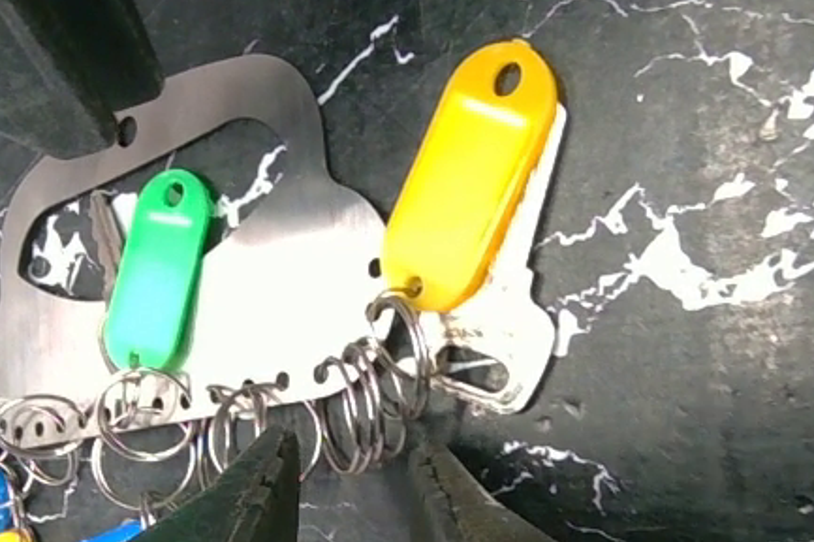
Q: When the yellow-tagged key at pixel (487, 130) is moved to the green key at pixel (143, 326), does it go right or left in the photo?
A: left
Q: On screen, must the green key at pixel (143, 326) move down or up to reach the yellow-tagged key at pixel (487, 130)?
A: up
